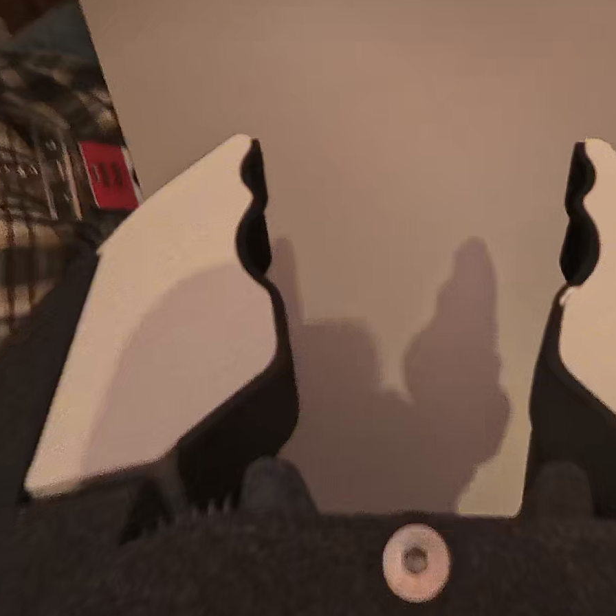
Along the camera's viewing axis, pixel (x=306, y=314) is 25.9 centimetres out.
Weighing pixel (x=29, y=122) against pixel (x=586, y=412) for camera distance, the nearer is pixel (x=586, y=412).
Pixel (x=152, y=293) appears at a camera distance of 9.0 centimetres.
From where the picture was taken, pixel (x=492, y=614) is about 5.1 centimetres away.
Between pixel (x=5, y=506) and pixel (x=508, y=333), the one closer to the camera is pixel (x=5, y=506).
